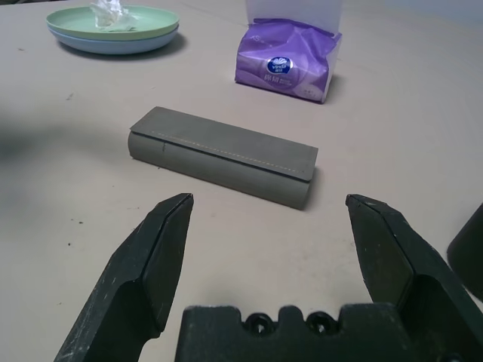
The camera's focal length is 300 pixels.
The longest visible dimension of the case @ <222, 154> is 148 millimeters.
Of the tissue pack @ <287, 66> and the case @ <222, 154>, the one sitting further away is the tissue pack.
